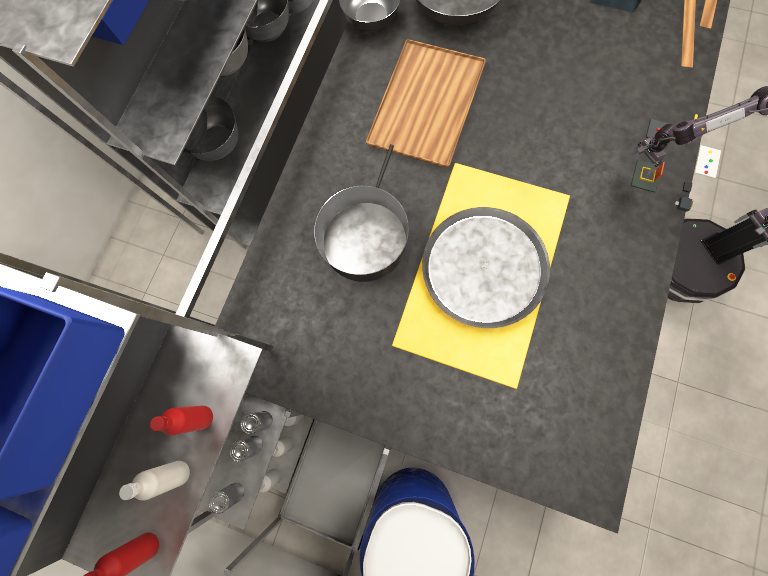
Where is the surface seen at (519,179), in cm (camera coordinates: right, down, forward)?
(69.2, -55.4, 216.5)

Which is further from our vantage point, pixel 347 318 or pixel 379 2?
pixel 379 2

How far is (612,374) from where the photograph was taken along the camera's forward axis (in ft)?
6.301

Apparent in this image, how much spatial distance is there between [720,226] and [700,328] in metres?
0.664

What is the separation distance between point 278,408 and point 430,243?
3.562 feet

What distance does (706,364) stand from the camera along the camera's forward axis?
2.726 metres

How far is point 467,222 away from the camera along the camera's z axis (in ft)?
6.918

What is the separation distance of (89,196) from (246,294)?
5.438 ft

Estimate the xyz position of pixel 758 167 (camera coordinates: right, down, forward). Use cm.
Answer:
(266.5, -85.8, 301.7)

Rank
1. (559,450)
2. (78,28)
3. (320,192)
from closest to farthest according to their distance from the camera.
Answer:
(78,28), (559,450), (320,192)

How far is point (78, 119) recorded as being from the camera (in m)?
1.714

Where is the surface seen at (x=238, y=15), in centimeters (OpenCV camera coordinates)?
(-68.8, -128.8, 200.3)

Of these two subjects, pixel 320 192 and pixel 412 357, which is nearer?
pixel 412 357

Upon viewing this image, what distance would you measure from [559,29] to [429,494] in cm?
256.3

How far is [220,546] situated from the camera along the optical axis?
7.847 feet

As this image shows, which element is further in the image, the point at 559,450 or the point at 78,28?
the point at 559,450

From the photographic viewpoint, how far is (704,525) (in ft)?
8.256

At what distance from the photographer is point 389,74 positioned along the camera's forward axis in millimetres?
2350

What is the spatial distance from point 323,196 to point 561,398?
150.6 centimetres

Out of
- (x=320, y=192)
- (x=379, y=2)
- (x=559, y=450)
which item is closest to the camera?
(x=559, y=450)

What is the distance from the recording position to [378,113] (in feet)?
7.453

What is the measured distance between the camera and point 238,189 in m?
1.834

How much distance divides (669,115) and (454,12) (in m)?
1.292
